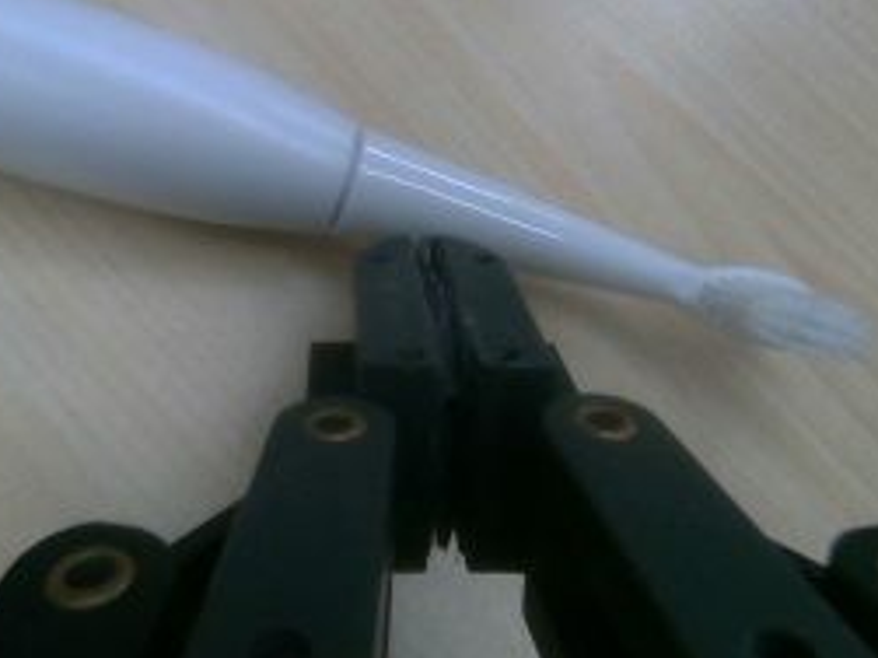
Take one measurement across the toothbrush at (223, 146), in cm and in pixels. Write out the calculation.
True span ≈ 2.4 cm
Endpoints: (199, 220), (250, 67)
Span in pixels = sqrt((250 - 199)^2 + (220 - 67)^2) = 161 px
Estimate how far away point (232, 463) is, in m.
0.106
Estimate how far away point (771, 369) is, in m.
0.135
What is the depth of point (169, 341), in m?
0.109
